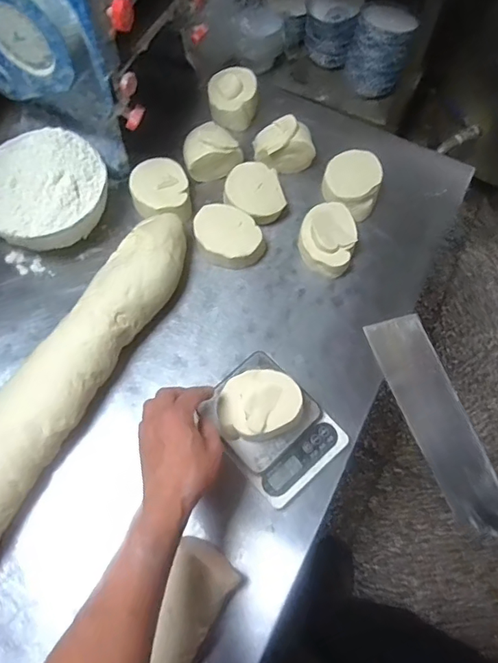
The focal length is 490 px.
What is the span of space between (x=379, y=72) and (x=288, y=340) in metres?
1.355

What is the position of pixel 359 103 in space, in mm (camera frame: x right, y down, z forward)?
(420, -868, 1877)

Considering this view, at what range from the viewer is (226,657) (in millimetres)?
576

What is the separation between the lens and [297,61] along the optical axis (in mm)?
1878

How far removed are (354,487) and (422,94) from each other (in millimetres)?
1482

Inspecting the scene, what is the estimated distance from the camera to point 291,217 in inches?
32.27

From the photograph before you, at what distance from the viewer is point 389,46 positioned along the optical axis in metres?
1.609

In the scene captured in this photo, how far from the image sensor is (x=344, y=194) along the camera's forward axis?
2.556 feet

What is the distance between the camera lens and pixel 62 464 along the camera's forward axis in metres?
0.649

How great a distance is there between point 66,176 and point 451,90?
4.515 ft

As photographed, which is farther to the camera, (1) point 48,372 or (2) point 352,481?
(2) point 352,481

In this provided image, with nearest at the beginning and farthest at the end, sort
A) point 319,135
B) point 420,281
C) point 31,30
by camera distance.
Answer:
point 31,30
point 420,281
point 319,135

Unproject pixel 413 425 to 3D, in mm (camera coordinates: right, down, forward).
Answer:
(160, 91, 479)

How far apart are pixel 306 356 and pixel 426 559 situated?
0.981m

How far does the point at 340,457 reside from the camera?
0.650 meters

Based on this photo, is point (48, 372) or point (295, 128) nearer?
point (48, 372)

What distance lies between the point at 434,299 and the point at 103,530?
1401 mm

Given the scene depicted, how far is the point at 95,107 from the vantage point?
707mm

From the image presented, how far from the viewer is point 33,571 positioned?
0.606m

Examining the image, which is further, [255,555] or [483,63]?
[483,63]

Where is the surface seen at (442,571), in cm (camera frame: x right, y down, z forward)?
(53.7, 66.9, 137.6)

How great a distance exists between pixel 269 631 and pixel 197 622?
0.112 m

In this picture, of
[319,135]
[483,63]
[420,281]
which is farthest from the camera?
[483,63]
